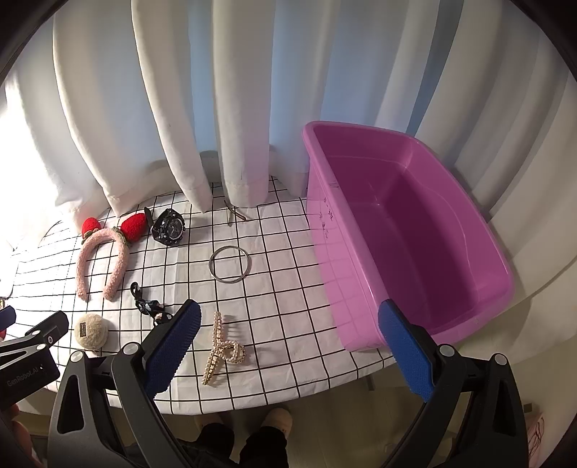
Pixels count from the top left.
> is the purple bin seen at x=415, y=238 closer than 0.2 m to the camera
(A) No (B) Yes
(A)
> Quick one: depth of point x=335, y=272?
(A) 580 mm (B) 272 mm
(B)
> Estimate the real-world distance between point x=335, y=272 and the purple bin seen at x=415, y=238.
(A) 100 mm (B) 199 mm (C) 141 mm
(B)
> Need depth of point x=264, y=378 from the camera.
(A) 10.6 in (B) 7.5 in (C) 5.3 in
(A)
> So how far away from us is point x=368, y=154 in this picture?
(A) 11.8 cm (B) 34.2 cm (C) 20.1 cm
(B)
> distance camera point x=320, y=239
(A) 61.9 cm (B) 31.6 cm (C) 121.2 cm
(B)
